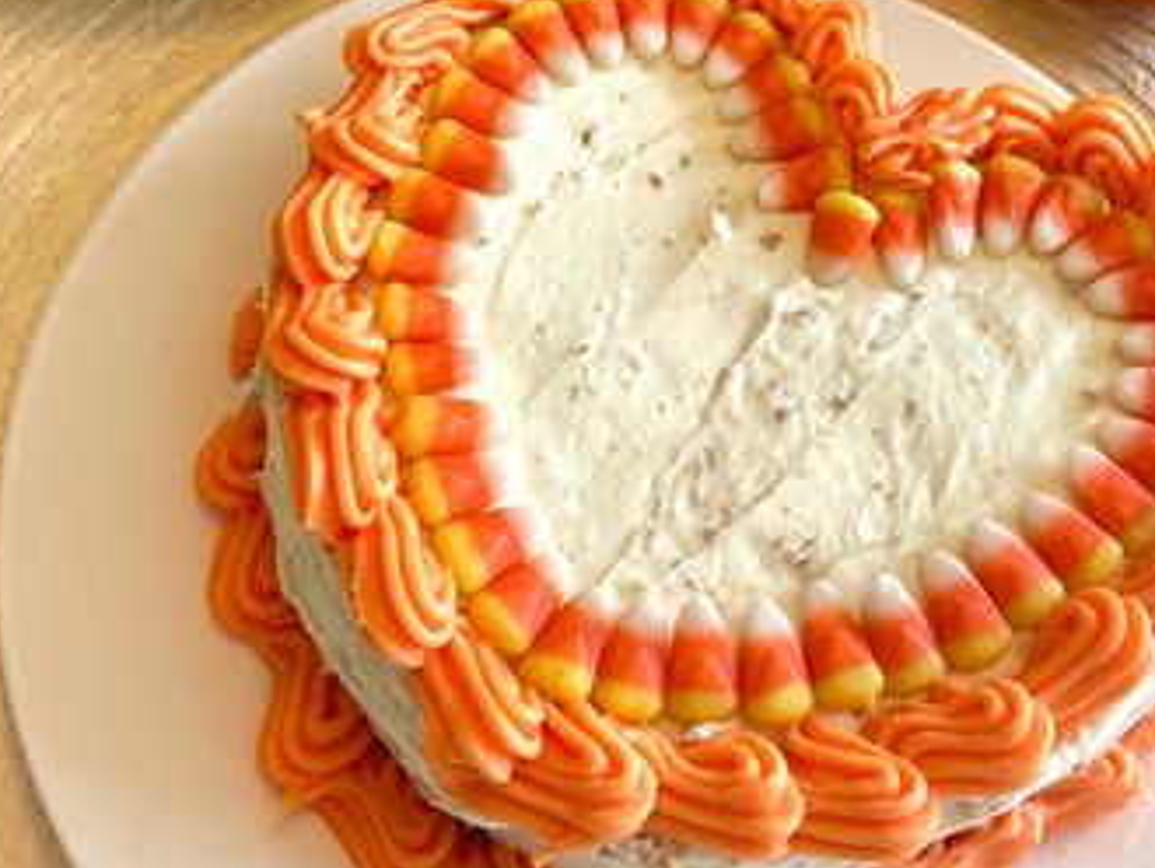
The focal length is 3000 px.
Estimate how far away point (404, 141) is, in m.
0.54
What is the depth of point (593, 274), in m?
0.53
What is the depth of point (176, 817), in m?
0.52
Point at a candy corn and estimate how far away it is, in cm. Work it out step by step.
Location: (838, 652)
Opposite edges: (813, 582), (859, 712)
Size in the image = sqrt((859 - 813)**2 + (712 - 582)**2) = 138 px
Actual size ~ 2.3 cm
Distance = focal length * actual size / size in the image = 3000 * 2.3 / 138 = 50.0 cm
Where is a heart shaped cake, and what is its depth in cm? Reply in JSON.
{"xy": [726, 460], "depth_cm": 51.4}
